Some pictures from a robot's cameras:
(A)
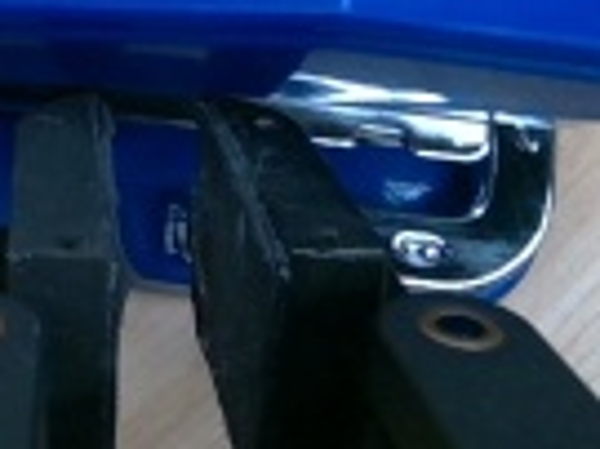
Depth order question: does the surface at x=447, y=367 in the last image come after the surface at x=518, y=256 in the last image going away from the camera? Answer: no
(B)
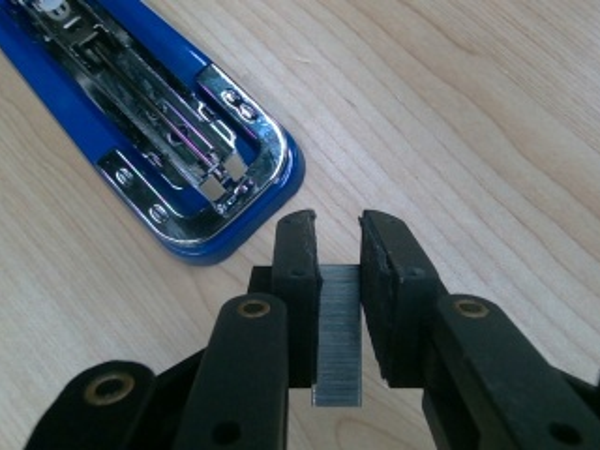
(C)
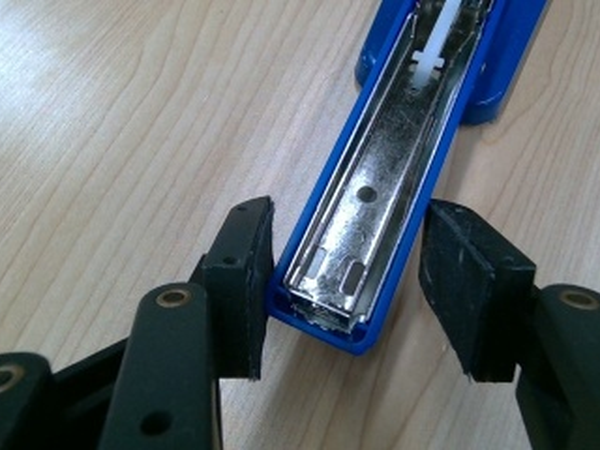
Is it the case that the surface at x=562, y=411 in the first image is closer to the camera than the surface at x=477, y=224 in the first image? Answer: yes
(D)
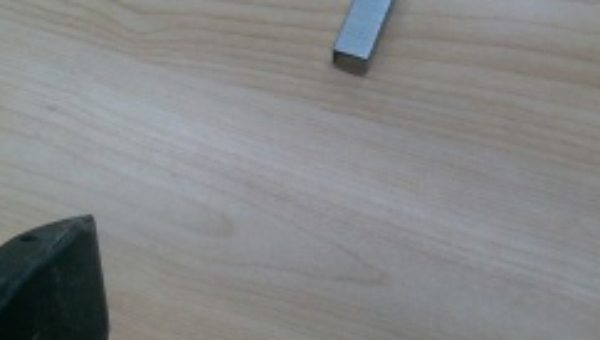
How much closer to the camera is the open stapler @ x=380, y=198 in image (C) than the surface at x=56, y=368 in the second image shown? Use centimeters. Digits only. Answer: 3.9
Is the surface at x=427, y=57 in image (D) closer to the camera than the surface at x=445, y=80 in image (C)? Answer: no
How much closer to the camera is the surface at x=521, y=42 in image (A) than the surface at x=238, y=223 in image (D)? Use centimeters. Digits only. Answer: 6.4
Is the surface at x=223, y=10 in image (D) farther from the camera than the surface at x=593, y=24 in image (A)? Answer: yes
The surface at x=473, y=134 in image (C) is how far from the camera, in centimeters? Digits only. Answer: 12.9
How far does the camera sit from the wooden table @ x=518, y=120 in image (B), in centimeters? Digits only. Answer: 14.7
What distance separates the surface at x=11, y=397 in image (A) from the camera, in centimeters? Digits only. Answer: 6.3
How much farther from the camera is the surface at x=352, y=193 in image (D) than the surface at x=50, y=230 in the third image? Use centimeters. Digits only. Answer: 3.1
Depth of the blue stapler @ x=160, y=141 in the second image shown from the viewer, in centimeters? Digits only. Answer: 13.8
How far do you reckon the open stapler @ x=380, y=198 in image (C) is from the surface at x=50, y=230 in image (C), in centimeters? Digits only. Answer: 10.8
